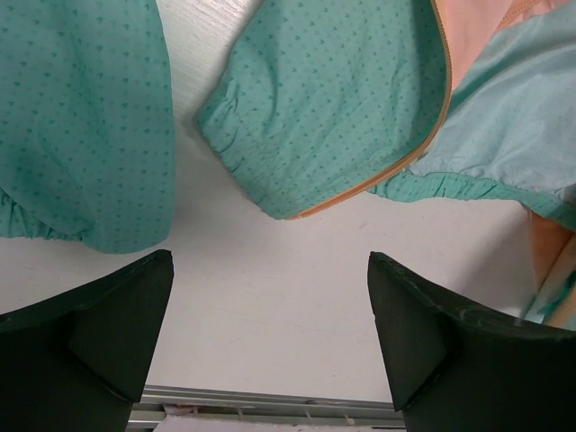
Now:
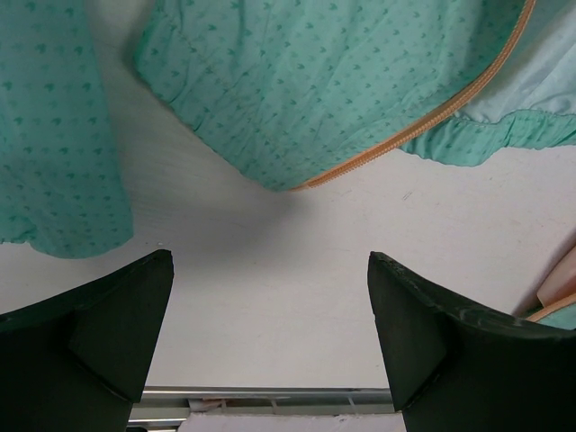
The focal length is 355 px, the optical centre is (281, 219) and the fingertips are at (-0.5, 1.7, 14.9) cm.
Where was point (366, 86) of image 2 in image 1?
[346, 149]
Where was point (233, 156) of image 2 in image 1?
[253, 191]
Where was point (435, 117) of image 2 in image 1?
[390, 171]
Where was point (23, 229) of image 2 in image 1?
[81, 228]
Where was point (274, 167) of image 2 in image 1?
[279, 201]
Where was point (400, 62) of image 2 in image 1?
[368, 134]
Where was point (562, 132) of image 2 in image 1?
[481, 190]
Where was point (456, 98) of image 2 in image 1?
[405, 159]
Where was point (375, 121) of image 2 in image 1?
[351, 172]
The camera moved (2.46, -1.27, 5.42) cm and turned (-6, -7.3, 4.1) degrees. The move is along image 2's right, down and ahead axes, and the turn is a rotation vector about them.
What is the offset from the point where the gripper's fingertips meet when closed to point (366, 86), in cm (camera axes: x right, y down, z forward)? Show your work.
Match in image 1: (346, 149)
Lens distortion: small, but the shift is too small to rely on once the turn is undone
Depth by eye ≈ 13.6 cm
Right of the camera = (x - centre x) × depth / focal length = (366 - 281) × 13.6 / 355 = 3.3 cm
Down from the camera = (y - centre y) × depth / focal length = (86 - 219) × 13.6 / 355 = -5.1 cm
From the fingertips = (right, down, depth) - fingertips = (3.3, -5.1, 13.6) - (-0.5, 1.7, 14.9) = (3.8, -6.8, -1.3) cm
Between the fingers? no
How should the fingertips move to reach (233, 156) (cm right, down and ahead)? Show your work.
Match in image 1: (253, 191)
Lens distortion: small
Without the rotation = (253, 191) rotated by (6, 7.3, -4.1) degrees = (295, 154)
Parallax in x = 295 - 233 = 62 px
Pixels from centre = 295 - 281 = 14 px
Depth = (focal length × move right - pixels from centre × move ahead) / parallax = (355 × 2.46 - 14 × 5.42) / 62 = (873.3 - 75.88) / 62 = 797.42 / 62 = 12.9 cm
Right of the camera = (x - centre x) × depth / focal length = (233 - 281) × 12.9 / 355 = -1.7 cm
Down from the camera = (y - centre y) × depth / focal length = (156 - 219) × 12.9 / 355 = -2.3 cm
From the fingertips = (right, down, depth) - fingertips = (-1.7, -2.3, 12.9) - (-0.5, 1.7, 14.9) = (-1.2, -4.0, -2.0) cm
Between the fingers? no
